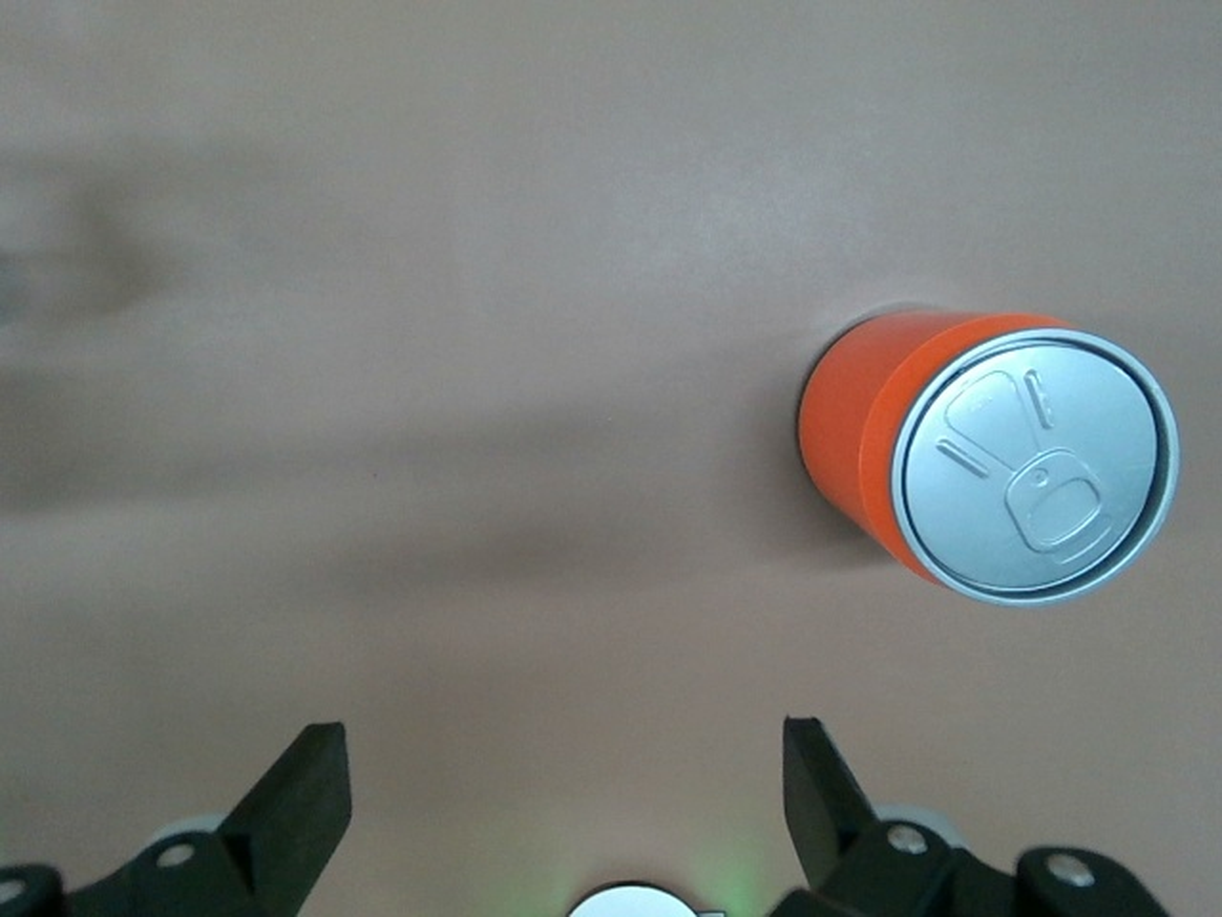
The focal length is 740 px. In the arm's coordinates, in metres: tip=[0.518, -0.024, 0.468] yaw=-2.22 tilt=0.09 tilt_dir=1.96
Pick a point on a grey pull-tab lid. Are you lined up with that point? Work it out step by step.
Grey pull-tab lid: at (1037, 453)
Spot straight below the gripper: (621, 426)
Offset right in the image ~ 0.245 m
Offset up in the image ~ 0.010 m (measured parallel to the ground, though from here the point appears below the landing spot)
Image right, in the arm's axes = (cos(yaw), sin(yaw)) = (cos(-2.22), sin(-2.22)) = (-0.605, -0.797)
Image up, in the arm's axes = (-sin(yaw), cos(yaw)) = (0.797, -0.605)
Move = offset right * image right + offset up * image up = 0.245 * (-0.605, -0.797) + 0.010 * (0.797, -0.605) = (-0.140, -0.201) m
Target = tip + move = (0.518, -0.024) + (-0.140, -0.201) = (0.378, -0.225) m
Distance to move = sqrt((-0.140)**2 + (-0.201)**2) = 0.245 m
Lined up (within 0.02 m)? 0.245 >= 0.02, so no
